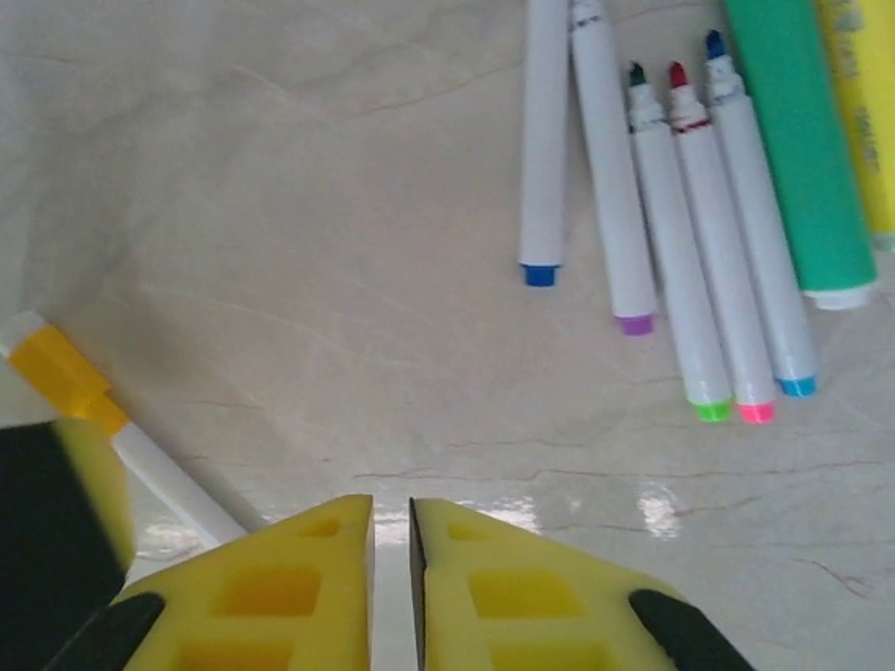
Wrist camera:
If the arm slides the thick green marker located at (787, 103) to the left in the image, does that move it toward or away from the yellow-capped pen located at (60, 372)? toward
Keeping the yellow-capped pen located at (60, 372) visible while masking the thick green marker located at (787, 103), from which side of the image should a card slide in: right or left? right
